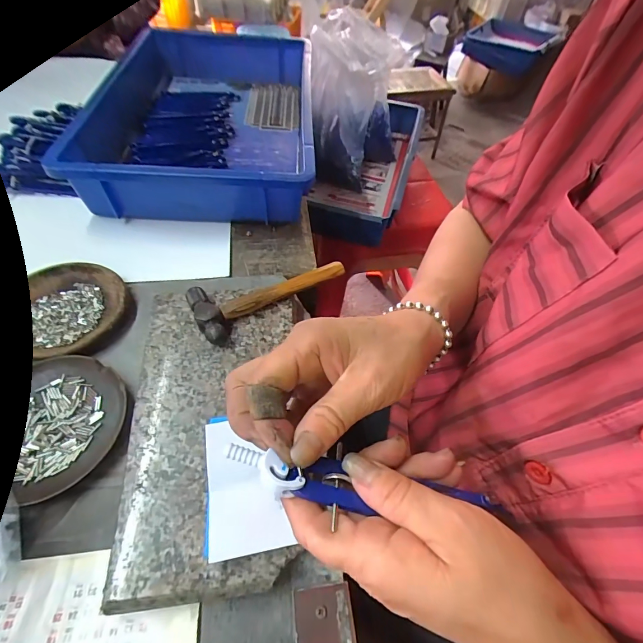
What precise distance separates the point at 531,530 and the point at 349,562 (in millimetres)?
114

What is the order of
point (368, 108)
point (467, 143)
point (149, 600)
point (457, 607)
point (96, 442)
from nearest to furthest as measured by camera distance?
point (457, 607) < point (149, 600) < point (96, 442) < point (368, 108) < point (467, 143)

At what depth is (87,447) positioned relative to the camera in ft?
0.930

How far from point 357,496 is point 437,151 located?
79.99 inches

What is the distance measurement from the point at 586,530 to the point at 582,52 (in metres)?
0.240

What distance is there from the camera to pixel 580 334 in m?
0.172

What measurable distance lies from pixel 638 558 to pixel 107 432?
0.335 m

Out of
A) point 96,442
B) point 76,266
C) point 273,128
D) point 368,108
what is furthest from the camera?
point 368,108

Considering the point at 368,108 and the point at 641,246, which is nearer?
the point at 641,246

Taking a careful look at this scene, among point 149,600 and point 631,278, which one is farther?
point 149,600

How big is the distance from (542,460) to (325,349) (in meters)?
0.126

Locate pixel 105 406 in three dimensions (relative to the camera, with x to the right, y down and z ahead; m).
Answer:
(-0.181, 0.071, 0.302)

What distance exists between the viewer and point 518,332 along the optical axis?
0.204 m

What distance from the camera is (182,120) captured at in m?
0.587

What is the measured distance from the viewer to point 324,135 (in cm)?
70.0

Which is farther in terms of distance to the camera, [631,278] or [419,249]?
[419,249]

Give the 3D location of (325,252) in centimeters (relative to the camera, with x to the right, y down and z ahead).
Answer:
(0.7, -13.8, 72.5)

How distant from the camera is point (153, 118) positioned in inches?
23.45

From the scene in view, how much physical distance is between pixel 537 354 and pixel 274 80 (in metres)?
0.794

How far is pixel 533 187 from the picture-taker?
0.742 feet

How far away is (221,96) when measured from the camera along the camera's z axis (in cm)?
66.9

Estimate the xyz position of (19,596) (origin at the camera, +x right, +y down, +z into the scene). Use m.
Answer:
(-0.194, 0.177, 0.233)

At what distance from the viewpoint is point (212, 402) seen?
29.2 centimetres
